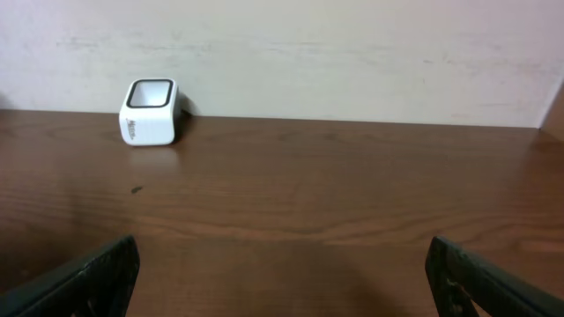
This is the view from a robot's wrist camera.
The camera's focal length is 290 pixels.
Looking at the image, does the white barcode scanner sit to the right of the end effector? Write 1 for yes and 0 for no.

0

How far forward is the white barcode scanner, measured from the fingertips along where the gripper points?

about 38.6 cm

